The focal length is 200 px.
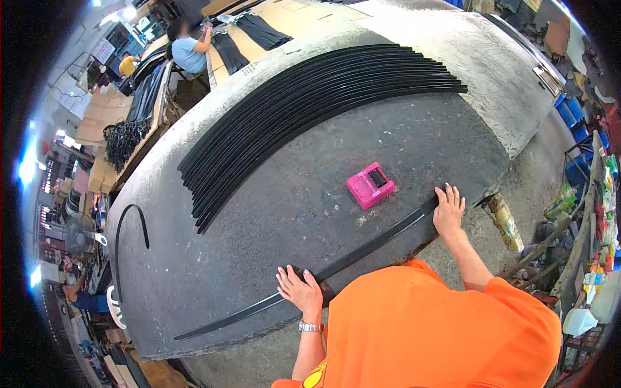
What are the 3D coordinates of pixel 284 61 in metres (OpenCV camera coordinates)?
(-0.227, -0.713, 0.822)

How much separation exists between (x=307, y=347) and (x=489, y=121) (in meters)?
1.091

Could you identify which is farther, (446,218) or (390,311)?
(446,218)

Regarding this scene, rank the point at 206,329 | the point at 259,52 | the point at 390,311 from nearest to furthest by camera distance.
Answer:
the point at 390,311 → the point at 206,329 → the point at 259,52

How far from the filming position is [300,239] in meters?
0.582

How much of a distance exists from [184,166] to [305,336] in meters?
0.850

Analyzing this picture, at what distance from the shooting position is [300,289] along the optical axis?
1.607ft

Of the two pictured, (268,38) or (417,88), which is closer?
(417,88)

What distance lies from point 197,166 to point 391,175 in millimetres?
768

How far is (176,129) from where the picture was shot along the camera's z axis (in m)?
0.872

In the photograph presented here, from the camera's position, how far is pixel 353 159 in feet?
2.049

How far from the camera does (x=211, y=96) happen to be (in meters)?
0.891

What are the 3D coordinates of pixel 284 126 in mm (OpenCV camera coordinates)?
(-162, -271, 684)

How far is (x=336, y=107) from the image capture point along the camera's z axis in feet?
2.195

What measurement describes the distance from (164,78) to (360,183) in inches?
84.08

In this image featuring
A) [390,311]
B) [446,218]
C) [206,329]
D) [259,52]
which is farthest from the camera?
[259,52]

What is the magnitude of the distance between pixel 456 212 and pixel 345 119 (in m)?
0.478

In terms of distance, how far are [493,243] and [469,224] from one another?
339 millimetres

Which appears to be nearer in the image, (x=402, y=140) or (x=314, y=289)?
(x=314, y=289)

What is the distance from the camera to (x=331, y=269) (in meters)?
0.547

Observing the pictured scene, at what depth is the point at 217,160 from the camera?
698mm

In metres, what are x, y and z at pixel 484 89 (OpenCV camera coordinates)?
(0.811, -0.578, 0.675)

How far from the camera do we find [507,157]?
1.695ft
